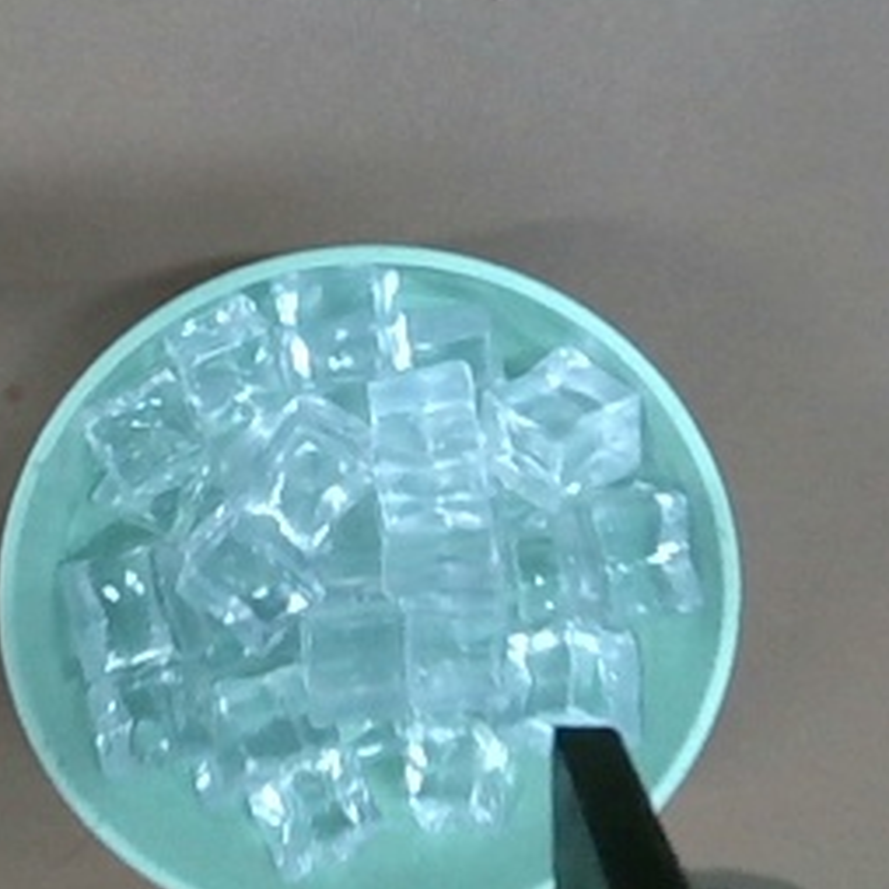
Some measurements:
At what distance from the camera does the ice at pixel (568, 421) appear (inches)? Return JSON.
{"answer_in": 9.8}

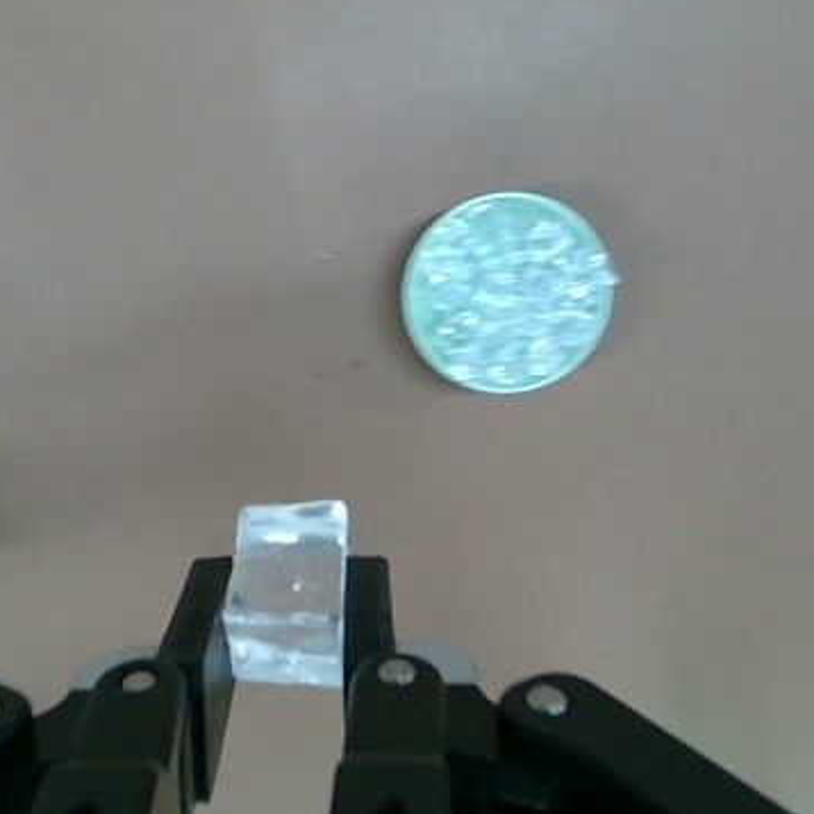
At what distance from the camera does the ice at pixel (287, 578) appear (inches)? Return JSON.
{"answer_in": 5.8}

